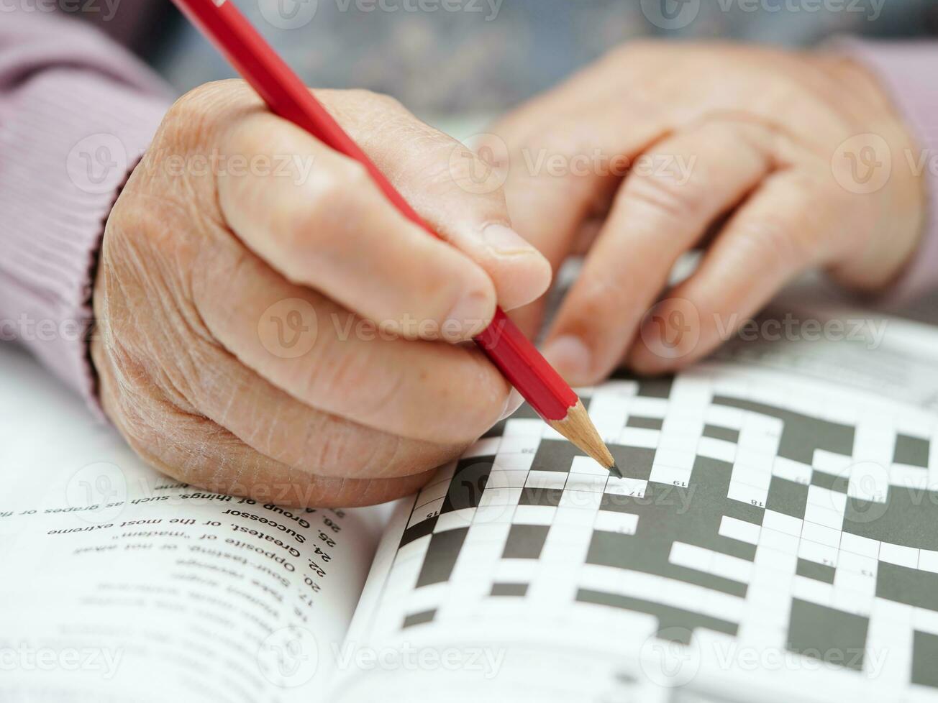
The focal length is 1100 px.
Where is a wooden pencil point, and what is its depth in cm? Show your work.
Location: (585, 437)
Edge pixels: (566, 415), (622, 477)
Size in the image = √((622 - 566)² + (477 - 415)²) = 84 px
Actual size ≈ 1.5 cm
Distance from the camera = focal length · actual size / size in the image = 1100 · 1.5 / 84 = 19.6 cm
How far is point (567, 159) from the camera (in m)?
0.26
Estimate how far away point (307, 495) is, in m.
0.20
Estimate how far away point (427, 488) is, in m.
0.21
